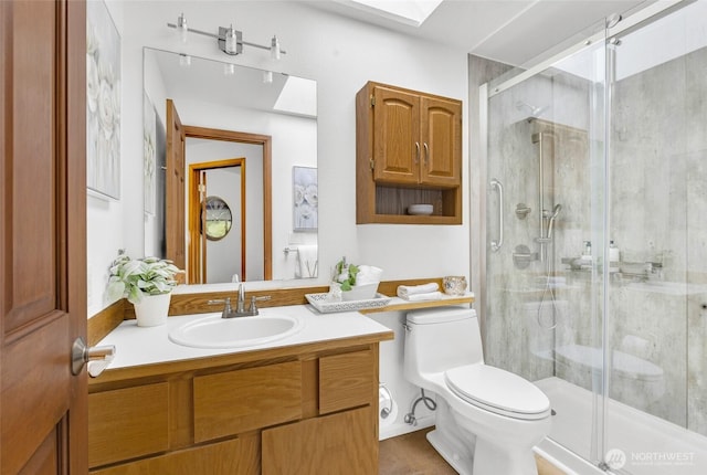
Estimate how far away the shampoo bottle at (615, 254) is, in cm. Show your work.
Edge pixels: (613, 240), (613, 272)
Real size ≈ 18.5 cm
Apparent size = 272 - 240 = 32 px
Focal length ≈ 330 px
Distance = focal length * real size / apparent size = 330 * 18.5 / 32 = 190.8 cm
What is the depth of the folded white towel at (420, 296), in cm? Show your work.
Edge pixels: (403, 299), (442, 294)
Real size ≈ 21.8 cm
Apparent size = sqrt((442 - 403)^2 + (299 - 294)^2) = 39 px
Distance = focal length * real size / apparent size = 330 * 21.8 / 39 = 184.5 cm
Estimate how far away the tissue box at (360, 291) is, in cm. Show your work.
Edge pixels: (341, 295), (377, 289)
Real size ≈ 18.3 cm
Apparent size = sqrt((377 - 341)^2 + (295 - 289)^2) = 36 px
Distance = focal length * real size / apparent size = 330 * 18.3 / 36 = 167.8 cm
